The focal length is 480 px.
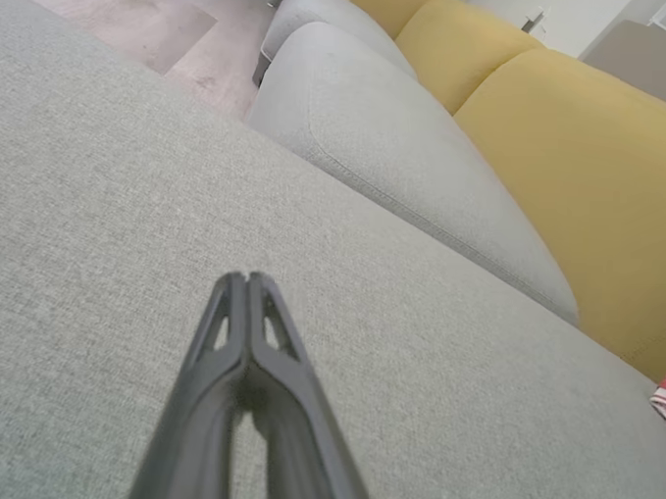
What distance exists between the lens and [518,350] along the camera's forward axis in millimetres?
385

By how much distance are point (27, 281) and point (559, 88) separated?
138.7 cm

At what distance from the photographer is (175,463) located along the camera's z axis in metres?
0.058

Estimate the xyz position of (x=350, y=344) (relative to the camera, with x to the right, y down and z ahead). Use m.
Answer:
(0.008, 0.050, 0.257)

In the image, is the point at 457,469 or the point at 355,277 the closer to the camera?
the point at 457,469

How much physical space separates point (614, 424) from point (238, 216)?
0.332m

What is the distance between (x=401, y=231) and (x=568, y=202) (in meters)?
0.731

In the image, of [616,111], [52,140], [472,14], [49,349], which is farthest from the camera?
[472,14]

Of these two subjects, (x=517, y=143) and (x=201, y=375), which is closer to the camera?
(x=201, y=375)

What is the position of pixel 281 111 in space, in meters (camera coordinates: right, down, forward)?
(-0.089, -0.236, 0.812)

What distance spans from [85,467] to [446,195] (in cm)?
66.3

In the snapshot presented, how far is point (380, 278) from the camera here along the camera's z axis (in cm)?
33.1

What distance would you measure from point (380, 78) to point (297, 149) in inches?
19.64

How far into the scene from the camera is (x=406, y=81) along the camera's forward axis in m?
1.308

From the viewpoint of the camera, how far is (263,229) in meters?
0.285

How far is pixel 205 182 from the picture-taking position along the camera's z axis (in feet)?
0.932

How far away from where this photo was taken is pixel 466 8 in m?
2.164

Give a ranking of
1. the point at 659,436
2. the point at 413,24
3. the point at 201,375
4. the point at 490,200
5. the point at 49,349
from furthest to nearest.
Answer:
1. the point at 413,24
2. the point at 490,200
3. the point at 659,436
4. the point at 49,349
5. the point at 201,375

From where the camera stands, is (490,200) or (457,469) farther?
(490,200)

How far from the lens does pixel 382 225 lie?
0.420m

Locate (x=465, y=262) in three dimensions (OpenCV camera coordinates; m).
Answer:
(0.127, 0.012, 0.501)

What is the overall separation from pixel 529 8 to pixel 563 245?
5.843ft

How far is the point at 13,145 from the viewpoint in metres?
0.204
